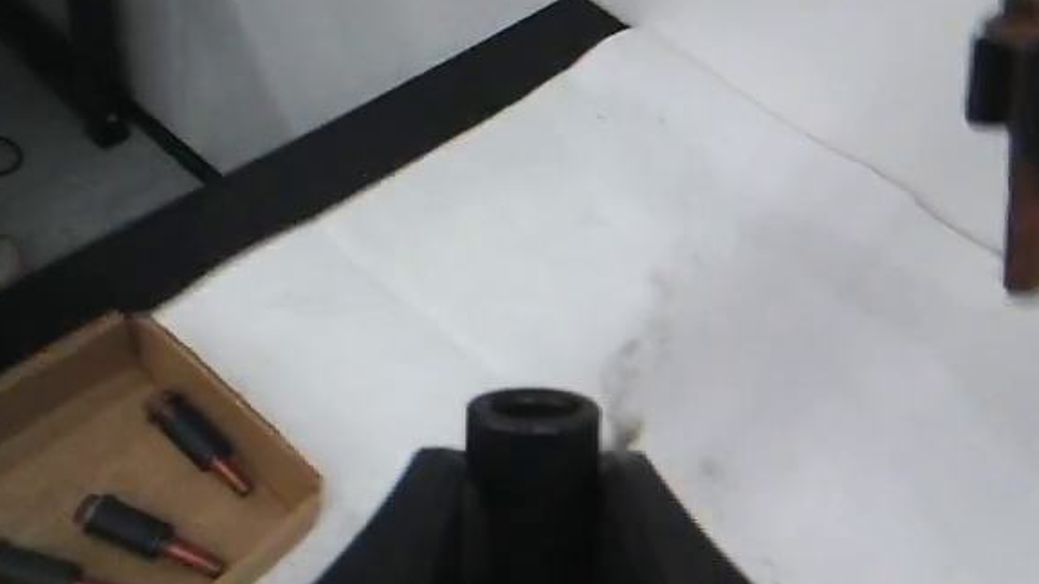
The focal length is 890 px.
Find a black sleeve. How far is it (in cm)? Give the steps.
Location: (531, 552)
Edge pixels: (466, 533), (596, 535)
Apparent size = √((596 − 466)² + (535 − 533)²) = 130 px
True size ≈ 1.6 cm
Depth = focal length × true size ÷ apparent size = 890 × 1.6 ÷ 130 = 11.0 cm
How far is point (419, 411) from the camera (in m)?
0.528
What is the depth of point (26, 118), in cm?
158.6
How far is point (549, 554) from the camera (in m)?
0.106
